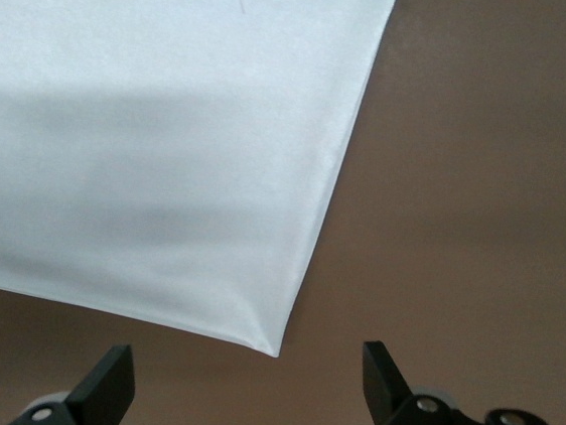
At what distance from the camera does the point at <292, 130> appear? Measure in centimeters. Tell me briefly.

In this image, the depth of the point at <292, 130> is roughly 32.3 centimeters.

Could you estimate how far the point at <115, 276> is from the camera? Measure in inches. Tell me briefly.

The camera sees the point at <115, 276> at a depth of 13.9 inches.

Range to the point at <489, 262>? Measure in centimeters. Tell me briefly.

Measured from the camera, the point at <489, 262> is 37.5 centimeters away.

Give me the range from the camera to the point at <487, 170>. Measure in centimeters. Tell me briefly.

From the viewpoint of this photo, the point at <487, 170> is 34.7 centimeters away.

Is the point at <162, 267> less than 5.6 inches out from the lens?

nope

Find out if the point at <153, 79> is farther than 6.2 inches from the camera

yep

